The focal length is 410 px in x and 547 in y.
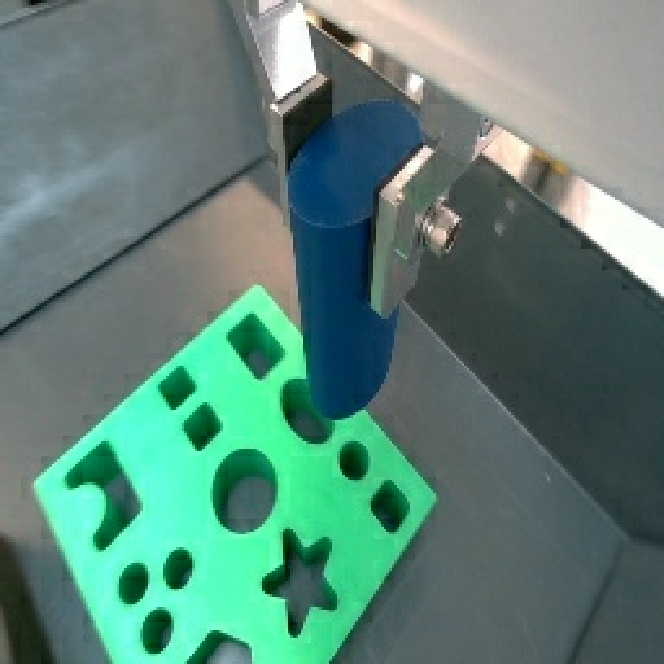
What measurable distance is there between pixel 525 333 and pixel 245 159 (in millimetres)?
401

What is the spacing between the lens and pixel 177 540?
1.004 feet

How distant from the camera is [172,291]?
470 millimetres

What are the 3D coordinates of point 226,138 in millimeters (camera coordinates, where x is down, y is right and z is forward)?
(-199, -134, 554)

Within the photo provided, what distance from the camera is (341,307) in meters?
0.143

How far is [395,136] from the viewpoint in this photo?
133 millimetres

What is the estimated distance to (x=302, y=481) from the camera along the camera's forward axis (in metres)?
0.331

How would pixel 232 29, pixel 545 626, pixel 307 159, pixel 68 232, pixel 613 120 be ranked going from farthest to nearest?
pixel 232 29 > pixel 68 232 > pixel 545 626 > pixel 307 159 > pixel 613 120

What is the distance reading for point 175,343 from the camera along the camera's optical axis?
439 mm

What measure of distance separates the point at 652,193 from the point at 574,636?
380 millimetres

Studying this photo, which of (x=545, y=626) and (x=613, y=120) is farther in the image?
(x=545, y=626)

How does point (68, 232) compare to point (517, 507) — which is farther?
point (68, 232)

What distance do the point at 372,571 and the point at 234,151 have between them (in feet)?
1.461

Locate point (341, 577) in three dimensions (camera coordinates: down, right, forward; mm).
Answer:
(138, 12, 301)

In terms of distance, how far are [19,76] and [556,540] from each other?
0.630 metres

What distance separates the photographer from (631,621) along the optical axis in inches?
12.38

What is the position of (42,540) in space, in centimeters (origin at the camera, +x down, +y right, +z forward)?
(13.6, -24.4, 34.6)

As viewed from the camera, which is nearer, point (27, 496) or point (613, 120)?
point (613, 120)

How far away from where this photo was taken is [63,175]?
0.452 metres

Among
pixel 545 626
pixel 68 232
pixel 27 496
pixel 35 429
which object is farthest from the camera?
pixel 68 232

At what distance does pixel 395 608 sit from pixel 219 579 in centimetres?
14.9

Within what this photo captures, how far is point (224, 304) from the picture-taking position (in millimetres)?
466

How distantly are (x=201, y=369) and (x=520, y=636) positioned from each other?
32.4 centimetres
